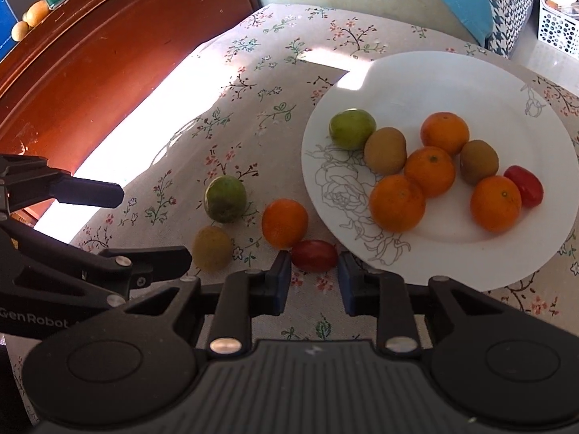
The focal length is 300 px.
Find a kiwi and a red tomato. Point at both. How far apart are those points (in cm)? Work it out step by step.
Kiwi: pixel (212, 248), depth ≈ 17.4 cm
Red tomato: pixel (315, 256), depth ≈ 15.7 cm
Offset in the image plane ≈ 6.3 cm
Depth offset = 17.4 - 15.7 = 1.7 cm
Straight-line distance = √(offset in the image plane² + depth offset²) = √(6.3² + 1.7²) = 6.5 cm
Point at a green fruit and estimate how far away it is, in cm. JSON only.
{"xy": [224, 197], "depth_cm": 18.8}
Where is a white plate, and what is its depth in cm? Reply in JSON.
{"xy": [549, 239], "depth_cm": 13.4}
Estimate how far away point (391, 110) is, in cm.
21.9
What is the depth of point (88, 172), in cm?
27.3
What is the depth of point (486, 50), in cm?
23.9
